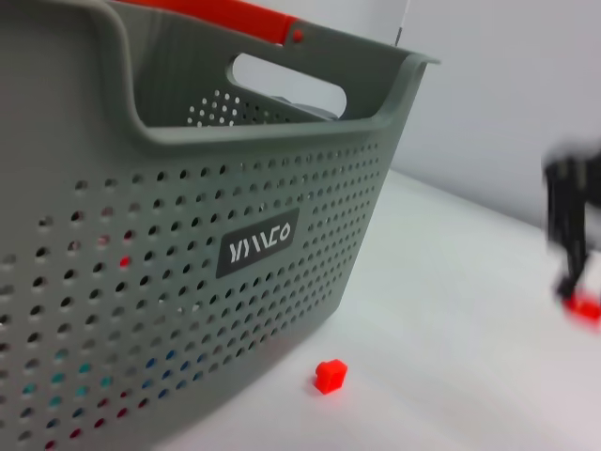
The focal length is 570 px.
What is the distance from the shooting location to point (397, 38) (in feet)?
2.866

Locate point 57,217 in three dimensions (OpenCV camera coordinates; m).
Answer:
(-0.069, -0.003, 0.168)

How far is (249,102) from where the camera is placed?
0.467 m

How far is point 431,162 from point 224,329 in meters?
0.682

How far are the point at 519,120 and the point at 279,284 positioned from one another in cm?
64.0

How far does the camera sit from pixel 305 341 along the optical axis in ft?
1.271

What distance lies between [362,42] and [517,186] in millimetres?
518

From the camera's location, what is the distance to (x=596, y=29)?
0.751 meters

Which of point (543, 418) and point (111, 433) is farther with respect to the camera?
point (543, 418)

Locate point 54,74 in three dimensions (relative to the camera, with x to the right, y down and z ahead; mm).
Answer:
(-61, -39, 146)

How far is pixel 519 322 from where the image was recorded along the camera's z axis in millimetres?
500

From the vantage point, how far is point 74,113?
0.513 ft

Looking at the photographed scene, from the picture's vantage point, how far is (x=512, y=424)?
1.176 ft

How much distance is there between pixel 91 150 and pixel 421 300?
37.6 cm

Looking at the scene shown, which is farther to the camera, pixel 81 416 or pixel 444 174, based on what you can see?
pixel 444 174

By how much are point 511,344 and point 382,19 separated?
1.738ft

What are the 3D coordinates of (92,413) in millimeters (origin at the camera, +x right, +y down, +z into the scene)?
(-76, 69, 216)

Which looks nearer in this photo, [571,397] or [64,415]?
[64,415]

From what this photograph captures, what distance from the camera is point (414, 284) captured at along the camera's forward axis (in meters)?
0.521

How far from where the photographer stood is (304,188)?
0.276 metres

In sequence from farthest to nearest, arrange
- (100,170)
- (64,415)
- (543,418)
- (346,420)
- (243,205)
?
(543,418)
(346,420)
(243,205)
(64,415)
(100,170)

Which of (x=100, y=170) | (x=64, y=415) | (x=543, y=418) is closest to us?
(x=100, y=170)

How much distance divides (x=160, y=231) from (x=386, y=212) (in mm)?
519
